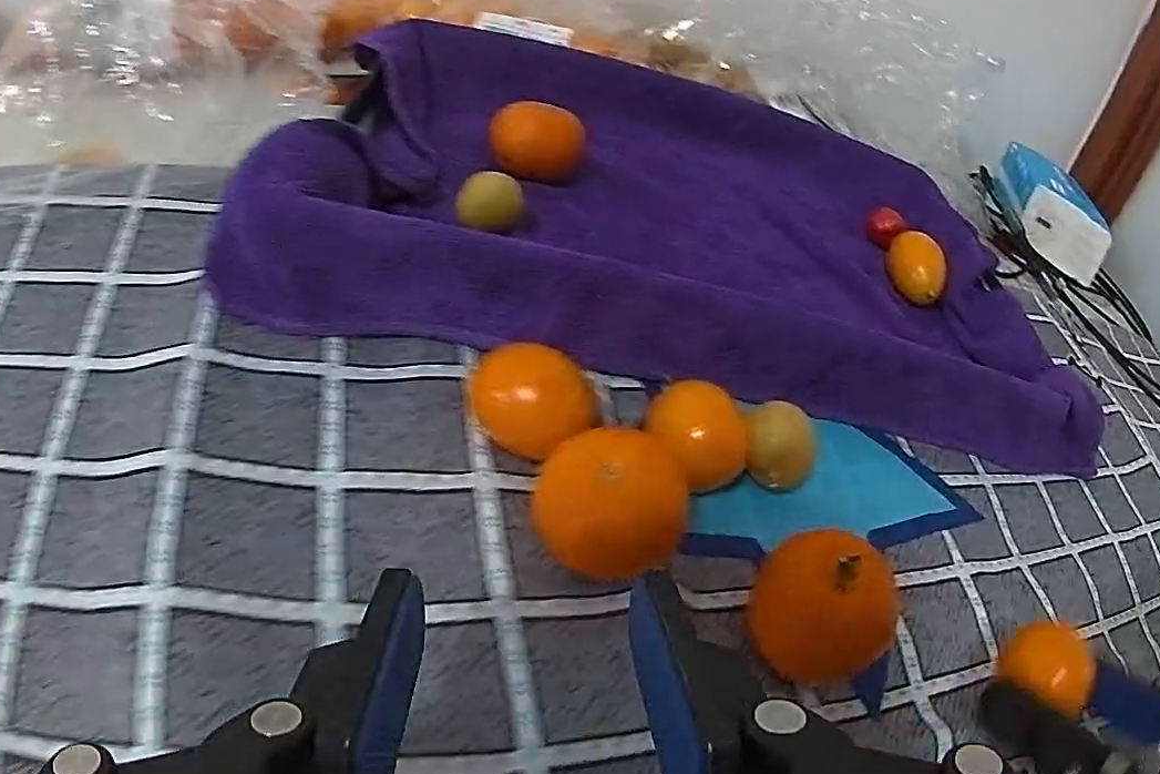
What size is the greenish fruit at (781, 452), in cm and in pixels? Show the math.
True size ≈ 2.7 cm
Edge pixels: (780, 402), (782, 490)
Size in the image = √((782 − 780)² + (490 − 402)²) = 88 px
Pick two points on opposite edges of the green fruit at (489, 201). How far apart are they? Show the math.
True size ≈ 2.5 cm
Edge pixels: (454, 201), (523, 201)
Size in the image = 523 − 454 = 69 px
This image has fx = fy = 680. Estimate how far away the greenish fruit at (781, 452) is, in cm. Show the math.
Depth = focal length × true size / size in the image = 680 × 2.7 / 88 = 20.9 cm
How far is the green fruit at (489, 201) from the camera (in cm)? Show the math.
Depth = focal length × true size / size in the image = 680 × 2.5 / 69 = 24.6 cm
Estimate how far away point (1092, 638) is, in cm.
19.2
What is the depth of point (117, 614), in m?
0.135
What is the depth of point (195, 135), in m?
0.251
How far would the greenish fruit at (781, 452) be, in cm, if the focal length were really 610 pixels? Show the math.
Depth = focal length × true size / size in the image = 610 × 2.7 / 88 = 18.7 cm
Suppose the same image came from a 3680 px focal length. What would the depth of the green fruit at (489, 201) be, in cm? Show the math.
Depth = focal length × true size / size in the image = 3680 × 2.5 / 69 = 133.3 cm
